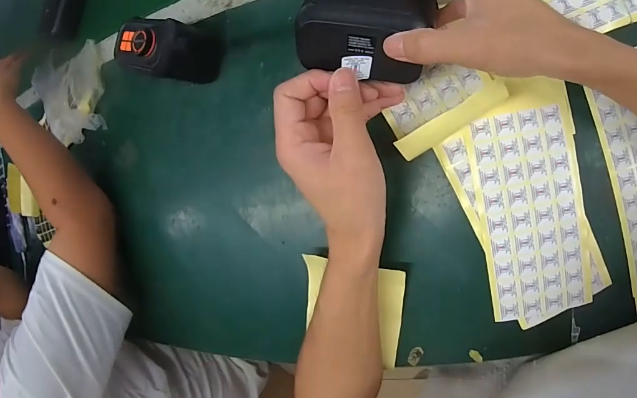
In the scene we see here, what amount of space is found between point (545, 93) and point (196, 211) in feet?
1.233

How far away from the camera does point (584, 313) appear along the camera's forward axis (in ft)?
0.923

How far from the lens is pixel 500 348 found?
1.042ft

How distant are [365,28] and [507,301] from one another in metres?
0.260

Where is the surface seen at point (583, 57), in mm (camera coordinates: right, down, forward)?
(148, -79, 167)

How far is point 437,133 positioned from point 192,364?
1.799 feet

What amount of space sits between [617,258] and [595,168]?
0.089 meters

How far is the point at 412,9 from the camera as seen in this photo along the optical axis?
212mm

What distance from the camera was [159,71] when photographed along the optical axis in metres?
0.327

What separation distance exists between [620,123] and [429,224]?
19.6cm

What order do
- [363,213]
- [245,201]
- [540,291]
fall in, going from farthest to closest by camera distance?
[245,201] → [540,291] → [363,213]

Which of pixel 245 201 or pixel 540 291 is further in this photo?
pixel 245 201

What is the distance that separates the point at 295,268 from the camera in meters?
0.392

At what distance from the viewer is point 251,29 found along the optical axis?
375 mm

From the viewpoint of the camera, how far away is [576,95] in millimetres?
263

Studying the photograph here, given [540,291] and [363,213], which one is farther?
[540,291]

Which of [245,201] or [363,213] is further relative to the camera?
[245,201]

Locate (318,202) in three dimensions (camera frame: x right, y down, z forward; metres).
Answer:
(0.000, 0.002, 0.250)

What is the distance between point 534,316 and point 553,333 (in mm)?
29

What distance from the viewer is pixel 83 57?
0.459 metres

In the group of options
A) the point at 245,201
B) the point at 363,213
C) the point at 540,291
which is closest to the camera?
the point at 363,213

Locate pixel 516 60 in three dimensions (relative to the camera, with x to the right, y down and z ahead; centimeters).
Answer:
(10.8, -7.6, 18.0)

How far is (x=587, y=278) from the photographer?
0.275 metres
